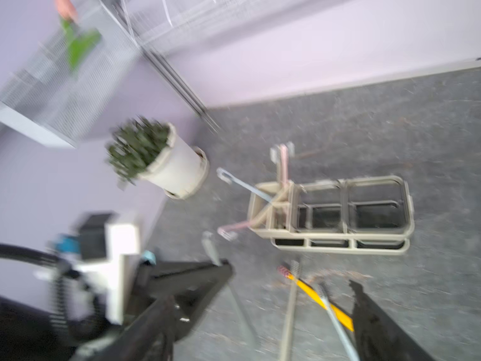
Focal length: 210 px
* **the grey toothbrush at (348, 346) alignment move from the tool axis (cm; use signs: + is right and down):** [+12.4, +24.7]
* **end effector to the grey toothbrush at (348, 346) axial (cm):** 12.0
